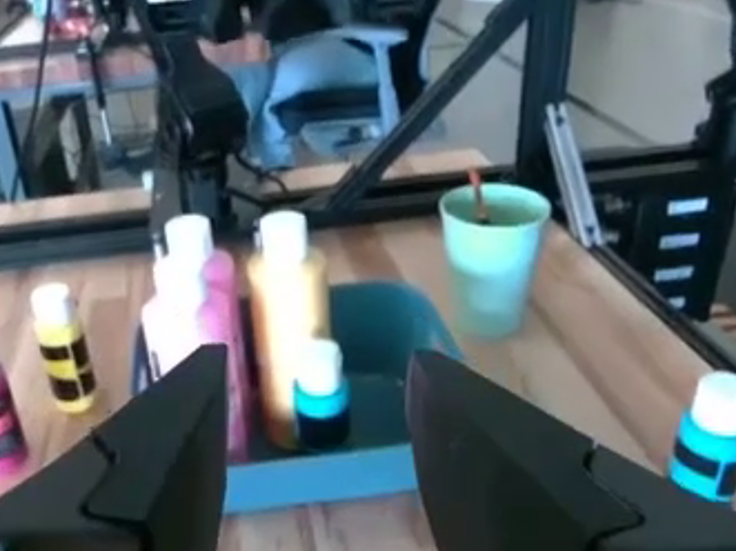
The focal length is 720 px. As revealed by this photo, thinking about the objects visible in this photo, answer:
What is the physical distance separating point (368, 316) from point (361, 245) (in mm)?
228

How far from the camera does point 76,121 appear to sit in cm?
280.6

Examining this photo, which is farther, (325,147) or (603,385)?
(325,147)

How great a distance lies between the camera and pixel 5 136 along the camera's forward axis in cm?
161.8

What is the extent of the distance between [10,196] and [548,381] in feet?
5.11

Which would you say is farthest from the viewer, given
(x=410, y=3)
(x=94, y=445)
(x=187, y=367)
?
(x=410, y=3)

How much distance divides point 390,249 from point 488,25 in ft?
0.79

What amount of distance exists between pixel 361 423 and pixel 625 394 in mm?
191

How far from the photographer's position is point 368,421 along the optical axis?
51.0 cm

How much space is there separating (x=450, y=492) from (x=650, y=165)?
0.84 meters

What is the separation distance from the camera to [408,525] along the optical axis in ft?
1.44

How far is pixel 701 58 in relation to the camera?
13.788 ft

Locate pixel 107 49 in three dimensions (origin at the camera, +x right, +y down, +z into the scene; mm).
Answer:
(-612, -532, 1618)

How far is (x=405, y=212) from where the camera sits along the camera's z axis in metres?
0.80

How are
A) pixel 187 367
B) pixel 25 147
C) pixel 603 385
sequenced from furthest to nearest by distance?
pixel 25 147 → pixel 603 385 → pixel 187 367

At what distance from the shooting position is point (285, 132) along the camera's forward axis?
2.23 m

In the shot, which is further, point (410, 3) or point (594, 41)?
point (594, 41)

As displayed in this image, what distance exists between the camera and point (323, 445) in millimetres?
434

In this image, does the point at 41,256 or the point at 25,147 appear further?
the point at 25,147

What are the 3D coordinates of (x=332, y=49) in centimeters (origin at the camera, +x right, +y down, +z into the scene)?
(-11.4, -68.7, 219.3)

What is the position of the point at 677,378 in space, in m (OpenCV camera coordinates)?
(0.220, 0.075, 0.561)

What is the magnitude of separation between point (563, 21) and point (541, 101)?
0.08 meters

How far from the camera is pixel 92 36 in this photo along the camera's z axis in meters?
1.69
